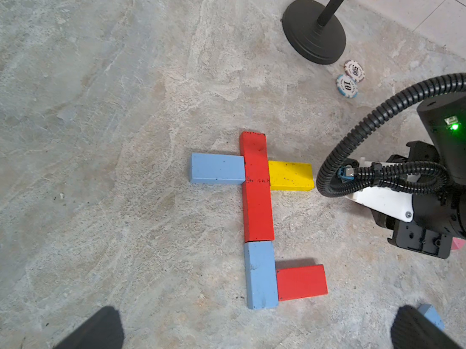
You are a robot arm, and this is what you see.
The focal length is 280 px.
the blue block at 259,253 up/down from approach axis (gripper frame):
down by 5 inches
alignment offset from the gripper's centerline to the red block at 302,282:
right by 2 inches; down by 6 inches
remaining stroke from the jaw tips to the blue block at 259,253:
6 inches
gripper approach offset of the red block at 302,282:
6 inches
